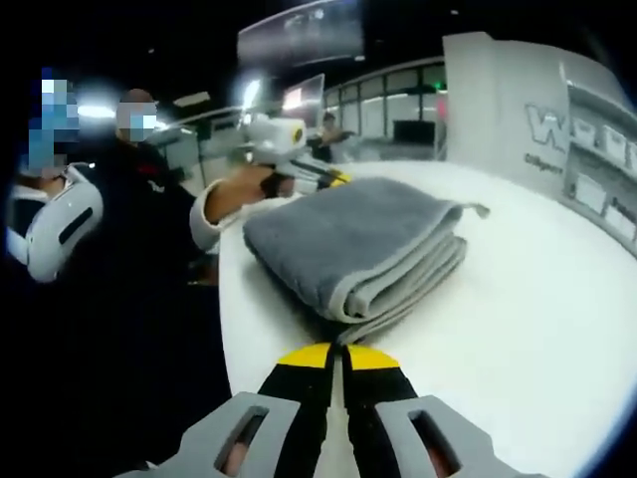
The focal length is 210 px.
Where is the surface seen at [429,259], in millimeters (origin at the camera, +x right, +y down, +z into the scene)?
(71, 9, 141)

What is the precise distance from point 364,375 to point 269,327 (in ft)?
0.321

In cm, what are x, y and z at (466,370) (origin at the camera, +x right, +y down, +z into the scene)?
(9.3, 8.6, 10.4)

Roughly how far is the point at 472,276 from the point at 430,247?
0.102 metres

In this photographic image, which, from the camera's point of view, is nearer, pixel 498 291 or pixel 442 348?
pixel 442 348

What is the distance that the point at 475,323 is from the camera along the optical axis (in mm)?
137

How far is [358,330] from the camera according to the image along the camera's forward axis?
0.403 feet

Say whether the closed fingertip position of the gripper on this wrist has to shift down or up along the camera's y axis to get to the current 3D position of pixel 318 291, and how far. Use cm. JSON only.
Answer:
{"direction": "up", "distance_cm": 3.1}

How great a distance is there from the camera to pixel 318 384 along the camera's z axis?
0.071 meters

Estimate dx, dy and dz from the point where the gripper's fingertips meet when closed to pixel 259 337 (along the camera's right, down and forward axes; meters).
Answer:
(-0.066, 0.013, 0.015)

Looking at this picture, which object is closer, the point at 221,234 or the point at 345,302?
the point at 345,302

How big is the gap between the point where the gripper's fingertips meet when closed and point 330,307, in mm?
33

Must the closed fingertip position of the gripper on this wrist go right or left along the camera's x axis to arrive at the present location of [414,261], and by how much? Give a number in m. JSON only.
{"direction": "right", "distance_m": 0.043}

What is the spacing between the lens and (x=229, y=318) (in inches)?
6.17

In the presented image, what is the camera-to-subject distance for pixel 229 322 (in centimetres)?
15.3

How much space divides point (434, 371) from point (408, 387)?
63 millimetres

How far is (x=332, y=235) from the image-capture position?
0.151 metres

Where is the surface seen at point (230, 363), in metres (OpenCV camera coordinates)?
(-0.071, 0.082, 0.119)

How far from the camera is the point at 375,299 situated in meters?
0.124

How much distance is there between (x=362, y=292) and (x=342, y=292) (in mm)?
11

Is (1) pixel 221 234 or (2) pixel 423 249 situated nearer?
(2) pixel 423 249

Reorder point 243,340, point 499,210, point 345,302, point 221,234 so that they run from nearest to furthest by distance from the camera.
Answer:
point 345,302
point 243,340
point 221,234
point 499,210

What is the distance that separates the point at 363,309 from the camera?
11.0 cm

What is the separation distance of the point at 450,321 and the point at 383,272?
0.085m

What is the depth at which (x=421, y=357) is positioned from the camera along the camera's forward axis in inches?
4.77

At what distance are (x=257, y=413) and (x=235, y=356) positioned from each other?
0.252 ft

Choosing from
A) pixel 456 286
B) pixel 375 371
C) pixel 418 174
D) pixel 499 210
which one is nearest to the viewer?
pixel 375 371
